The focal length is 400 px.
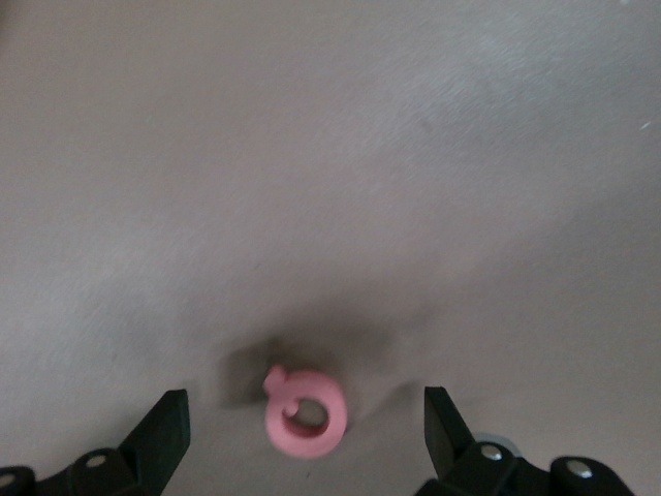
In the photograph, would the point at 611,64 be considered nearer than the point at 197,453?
Yes

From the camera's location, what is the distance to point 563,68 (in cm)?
14.9

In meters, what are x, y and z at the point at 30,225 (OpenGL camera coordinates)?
(-0.124, 0.010, -0.163)

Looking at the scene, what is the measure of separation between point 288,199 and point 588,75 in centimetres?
12.2

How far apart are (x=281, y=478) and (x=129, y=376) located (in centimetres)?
7.8

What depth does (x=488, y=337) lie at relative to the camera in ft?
0.521

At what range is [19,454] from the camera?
173mm

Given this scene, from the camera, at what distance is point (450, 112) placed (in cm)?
15.2

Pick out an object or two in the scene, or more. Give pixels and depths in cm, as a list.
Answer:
- pink letter (304, 411): 16.5 cm

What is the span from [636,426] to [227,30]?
0.738 feet

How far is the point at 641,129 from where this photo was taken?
14.9cm

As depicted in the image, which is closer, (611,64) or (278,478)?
(611,64)

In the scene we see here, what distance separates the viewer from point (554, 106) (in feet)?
0.492

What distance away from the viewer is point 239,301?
6.38 inches

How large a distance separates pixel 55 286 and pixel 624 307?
23.0 cm

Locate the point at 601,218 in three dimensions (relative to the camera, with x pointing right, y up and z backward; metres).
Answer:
(0.104, 0.012, -0.153)

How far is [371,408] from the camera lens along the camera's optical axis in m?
0.164
